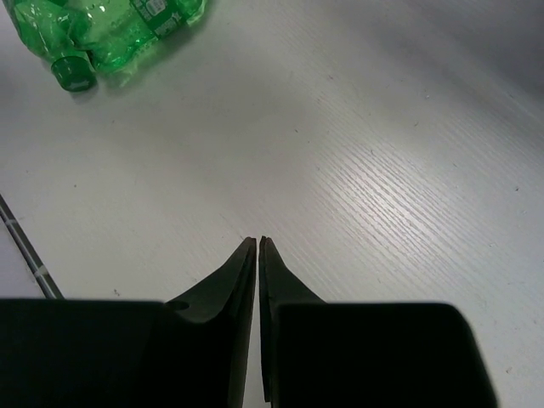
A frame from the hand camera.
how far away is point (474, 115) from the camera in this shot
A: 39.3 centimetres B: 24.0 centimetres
B
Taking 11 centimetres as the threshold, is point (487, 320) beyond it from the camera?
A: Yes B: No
A
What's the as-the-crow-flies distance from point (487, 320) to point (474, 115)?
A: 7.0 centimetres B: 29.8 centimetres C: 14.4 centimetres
C
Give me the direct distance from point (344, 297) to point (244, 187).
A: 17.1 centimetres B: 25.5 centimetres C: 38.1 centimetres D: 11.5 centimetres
D
